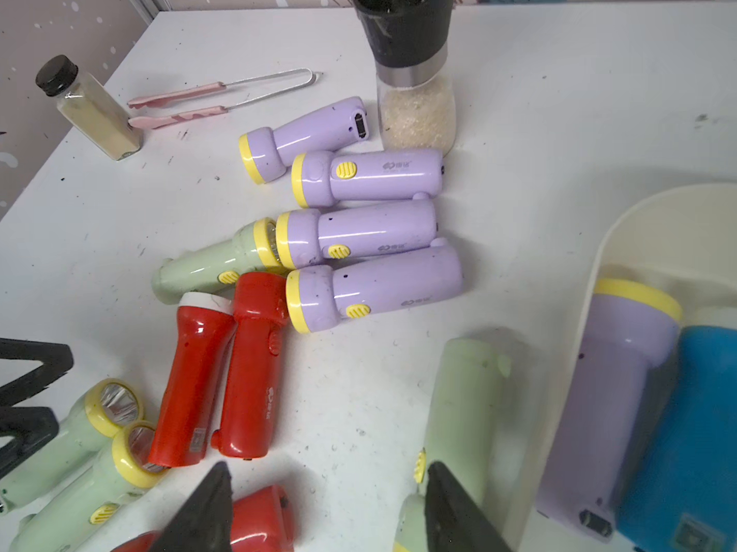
Input: If this photo were flipped horizontally, which side of the blue torch at (x=715, y=447) would the green torch at (x=463, y=404) appear on, left or right?
Output: right
Input: Would a gripper moving from the lilac torch at (x=614, y=393) to the green torch at (x=463, y=404) need to go rightward in the frame?
Output: no
Input: Which half of the photo, left or right, would you crop off to keep the lilac torch at (x=614, y=393)?
Output: left
Input: After a horizontal flip (left swapped with right), which half of the image would the blue torch at (x=715, y=447) be in, left or right?
Output: left
